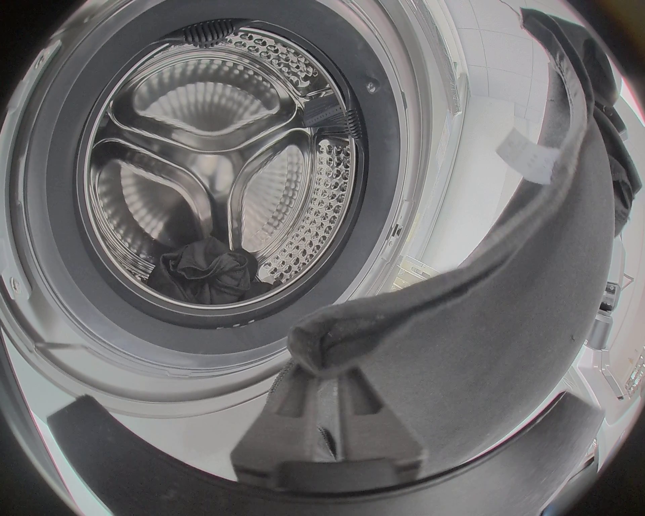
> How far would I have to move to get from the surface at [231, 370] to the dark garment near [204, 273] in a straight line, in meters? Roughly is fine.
0.14 meters.
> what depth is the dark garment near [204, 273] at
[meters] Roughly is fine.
0.21 meters.
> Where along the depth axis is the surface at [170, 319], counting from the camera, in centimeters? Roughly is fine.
12 centimeters.
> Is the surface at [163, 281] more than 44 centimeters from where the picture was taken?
No.
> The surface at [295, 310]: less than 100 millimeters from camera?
No.
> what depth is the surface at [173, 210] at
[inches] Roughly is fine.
11 inches.
